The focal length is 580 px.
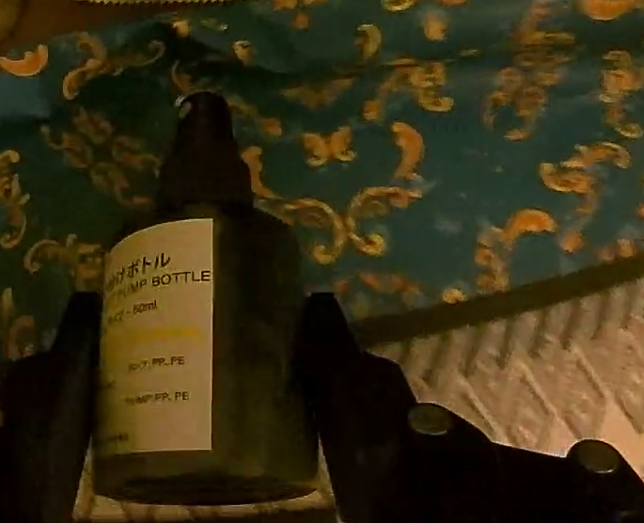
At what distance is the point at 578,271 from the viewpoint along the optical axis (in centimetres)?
14.8

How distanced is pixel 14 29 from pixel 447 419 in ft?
0.56

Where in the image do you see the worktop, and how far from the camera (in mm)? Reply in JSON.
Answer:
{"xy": [636, 392], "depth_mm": 142}

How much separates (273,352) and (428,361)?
0.06 metres

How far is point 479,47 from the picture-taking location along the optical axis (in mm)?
130

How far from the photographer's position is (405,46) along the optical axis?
0.427 feet

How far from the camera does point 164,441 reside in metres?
0.09

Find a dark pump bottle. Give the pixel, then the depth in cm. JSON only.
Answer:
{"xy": [203, 346], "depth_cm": 9.2}

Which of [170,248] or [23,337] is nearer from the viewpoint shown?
[170,248]

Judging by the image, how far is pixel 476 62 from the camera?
6.12 inches

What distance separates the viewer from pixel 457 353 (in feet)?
0.47

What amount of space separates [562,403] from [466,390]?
1.10 inches

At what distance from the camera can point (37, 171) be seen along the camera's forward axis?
15.0 centimetres

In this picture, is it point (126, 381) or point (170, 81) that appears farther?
point (170, 81)

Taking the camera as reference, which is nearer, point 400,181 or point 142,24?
point 142,24

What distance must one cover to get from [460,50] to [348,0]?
30mm

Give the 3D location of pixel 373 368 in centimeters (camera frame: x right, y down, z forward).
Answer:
(0.9, 1.9, 10.0)

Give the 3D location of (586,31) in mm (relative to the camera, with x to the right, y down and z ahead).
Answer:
(68, -52, 124)

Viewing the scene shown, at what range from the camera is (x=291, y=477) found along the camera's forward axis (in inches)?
3.74
